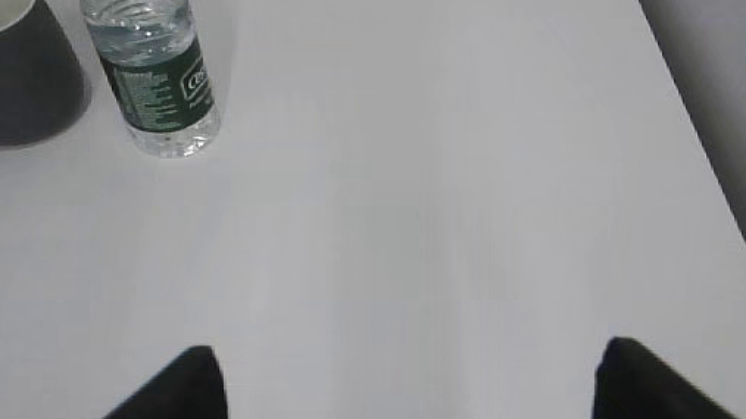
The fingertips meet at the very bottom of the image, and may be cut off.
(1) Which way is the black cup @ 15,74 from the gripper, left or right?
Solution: left
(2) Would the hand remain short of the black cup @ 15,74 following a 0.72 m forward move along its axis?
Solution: no
